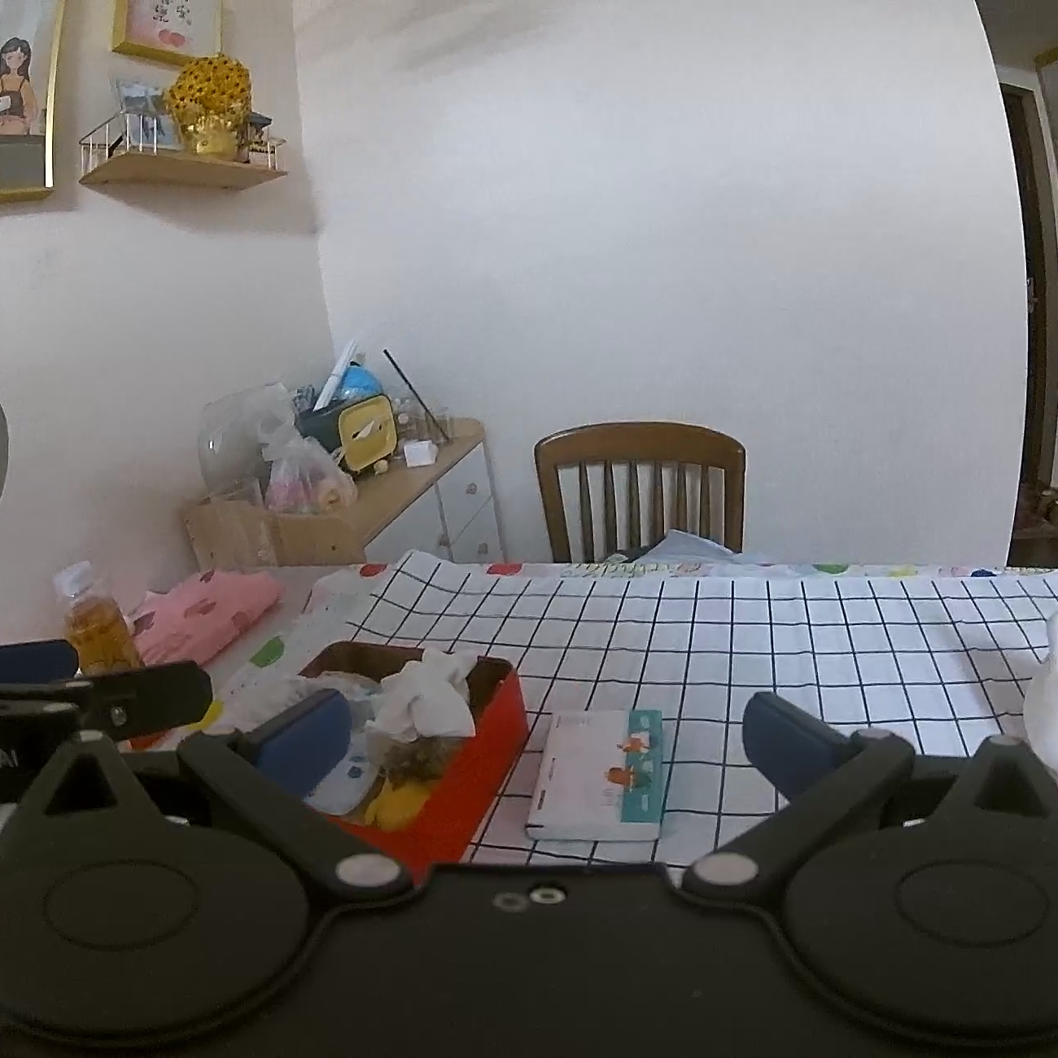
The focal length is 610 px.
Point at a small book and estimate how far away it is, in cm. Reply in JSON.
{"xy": [601, 784], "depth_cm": 38.2}
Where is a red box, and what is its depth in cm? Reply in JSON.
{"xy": [442, 832], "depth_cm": 34.3}
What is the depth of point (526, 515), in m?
1.442
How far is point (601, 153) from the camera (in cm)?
105.6
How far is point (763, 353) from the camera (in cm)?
116.7
